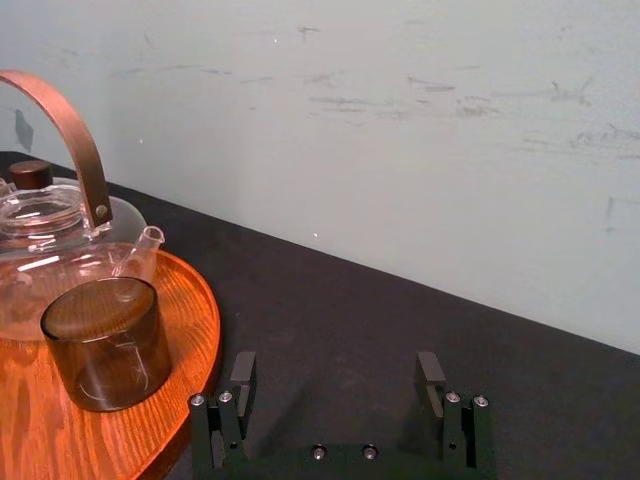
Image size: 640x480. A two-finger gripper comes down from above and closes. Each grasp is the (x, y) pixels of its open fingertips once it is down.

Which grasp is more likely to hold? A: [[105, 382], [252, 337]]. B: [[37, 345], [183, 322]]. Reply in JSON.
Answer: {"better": "B", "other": "finger_hits_object"}

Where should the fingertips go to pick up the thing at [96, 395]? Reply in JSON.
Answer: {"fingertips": [[33, 369], [179, 322]]}

